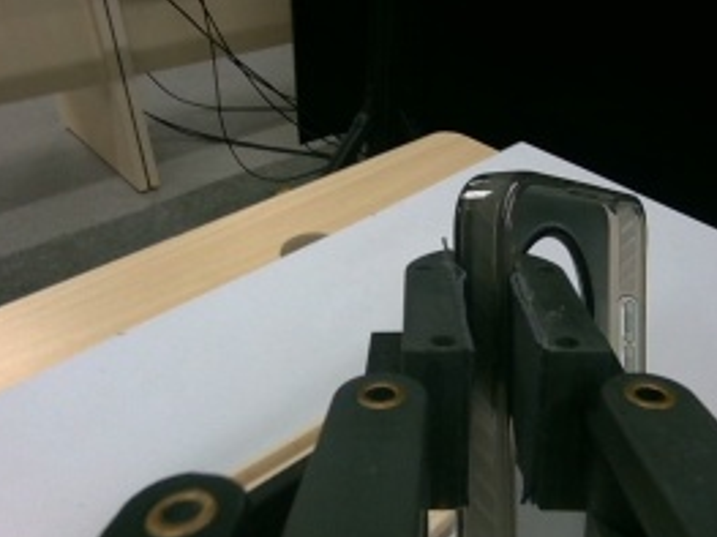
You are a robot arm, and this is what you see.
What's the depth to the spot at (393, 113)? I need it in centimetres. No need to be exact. 148
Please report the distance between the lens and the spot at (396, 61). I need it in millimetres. 1400
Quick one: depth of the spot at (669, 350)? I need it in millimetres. 352
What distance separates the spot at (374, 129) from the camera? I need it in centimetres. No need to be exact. 152
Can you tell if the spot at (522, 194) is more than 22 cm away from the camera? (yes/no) No.
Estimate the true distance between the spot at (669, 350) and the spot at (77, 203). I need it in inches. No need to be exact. 67
